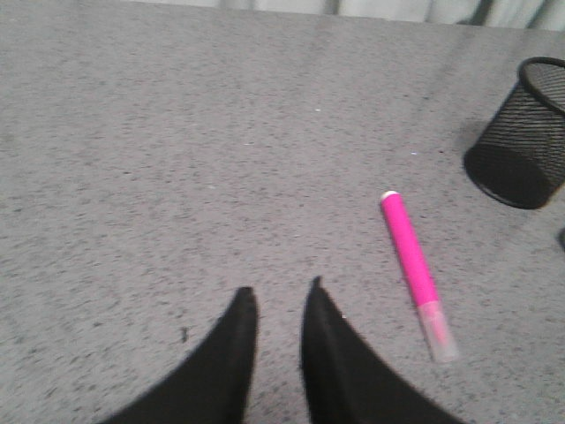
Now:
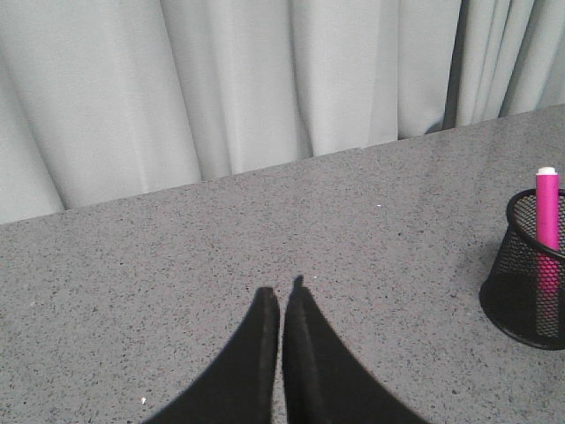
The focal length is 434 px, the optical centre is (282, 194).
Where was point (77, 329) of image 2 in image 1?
[85, 94]
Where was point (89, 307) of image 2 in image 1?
[98, 80]
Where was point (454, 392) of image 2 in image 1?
[422, 216]
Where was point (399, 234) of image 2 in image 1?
[405, 96]
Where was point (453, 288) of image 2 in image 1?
[443, 146]
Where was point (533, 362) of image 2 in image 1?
[498, 212]
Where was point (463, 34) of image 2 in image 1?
out of view
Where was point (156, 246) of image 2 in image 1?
[169, 49]
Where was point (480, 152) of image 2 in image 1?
[500, 51]
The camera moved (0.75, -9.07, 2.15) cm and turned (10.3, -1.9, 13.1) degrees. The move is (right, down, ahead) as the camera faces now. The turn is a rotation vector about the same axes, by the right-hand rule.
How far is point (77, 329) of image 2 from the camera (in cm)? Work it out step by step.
In image 1: (85, 94)
Lens distortion: small
With the camera's turn undone = (85, 94) rotated by (-10.3, 1.9, -13.1) degrees = (97, 218)
Parallax in y = 218 - 329 = -111 px
Pixels from centre = 218 - 194 = 24 px
Depth = (focal length * move down - pixels from centre * move ahead) / parallax = (434 * (-9.07) - 24 * 2.15) / (-111) = (-3936.38 - 51.6) / (-111) = -3987.98 / (-111) = 35.9 cm
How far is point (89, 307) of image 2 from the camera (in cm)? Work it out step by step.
In image 1: (98, 80)
Lens distortion: small
With the camera's turn undone = (98, 80) rotated by (-10.3, 1.9, -13.1) degrees = (107, 202)
Parallax in y = 202 - 307 = -105 px
Pixels from centre = 202 - 194 = 8 px
Depth = (focal length * move down - pixels from centre * move ahead) / parallax = (434 * (-9.07) - 8 * 2.15) / (-105) = (-3936.38 - 17.2) / (-105) = -3953.58 / (-105) = 37.7 cm
